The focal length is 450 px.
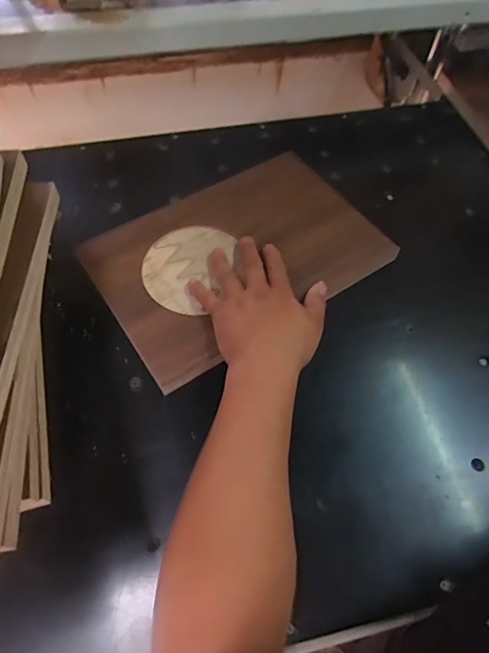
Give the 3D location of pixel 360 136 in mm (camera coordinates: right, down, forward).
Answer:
(154, -253, 597)

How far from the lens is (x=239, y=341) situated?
388 mm

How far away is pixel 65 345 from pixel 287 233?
0.268m

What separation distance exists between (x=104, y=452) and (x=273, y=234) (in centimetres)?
29.2

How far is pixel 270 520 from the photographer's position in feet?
1.004

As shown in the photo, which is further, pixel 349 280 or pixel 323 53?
pixel 323 53

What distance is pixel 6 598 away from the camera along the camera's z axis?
34.1 centimetres

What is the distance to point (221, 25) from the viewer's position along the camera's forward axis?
531 millimetres

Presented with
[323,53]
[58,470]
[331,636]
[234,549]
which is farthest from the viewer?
[323,53]

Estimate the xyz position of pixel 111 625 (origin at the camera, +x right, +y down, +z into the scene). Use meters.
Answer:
(-0.098, 0.220, 0.330)

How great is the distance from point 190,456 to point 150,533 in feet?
0.225

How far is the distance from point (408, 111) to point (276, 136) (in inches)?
8.60

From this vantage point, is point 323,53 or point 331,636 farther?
point 323,53

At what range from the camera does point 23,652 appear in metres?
0.319

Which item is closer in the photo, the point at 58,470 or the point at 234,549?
the point at 234,549

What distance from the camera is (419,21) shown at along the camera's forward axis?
573 mm

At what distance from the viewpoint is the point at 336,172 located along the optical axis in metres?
0.568

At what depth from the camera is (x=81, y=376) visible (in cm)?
42.7

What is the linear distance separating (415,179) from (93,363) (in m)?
0.455

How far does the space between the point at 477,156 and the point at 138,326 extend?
19.40 inches

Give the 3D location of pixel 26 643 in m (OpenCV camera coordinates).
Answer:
(-0.157, 0.228, 0.323)

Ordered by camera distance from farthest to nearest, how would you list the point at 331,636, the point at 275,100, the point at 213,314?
the point at 275,100 > the point at 213,314 > the point at 331,636

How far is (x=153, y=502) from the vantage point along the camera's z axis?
1.234ft
